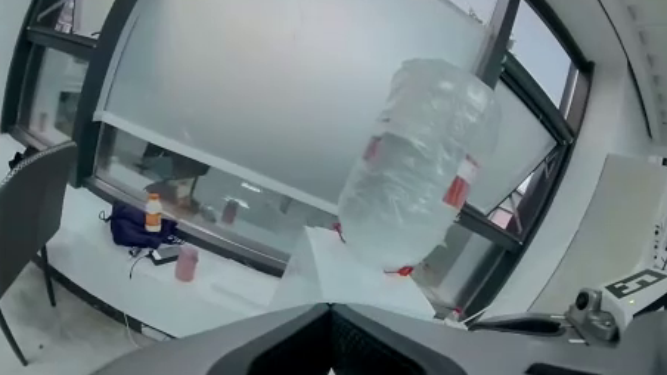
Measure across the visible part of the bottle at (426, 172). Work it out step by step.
Real size ≈ 22.5 cm
Edges: (366, 145), (467, 191)
Size in pixels = √((467 − 366)² + (191 − 145)²) = 111 px
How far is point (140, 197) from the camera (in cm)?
95.2
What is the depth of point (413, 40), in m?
0.90
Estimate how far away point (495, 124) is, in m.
0.41
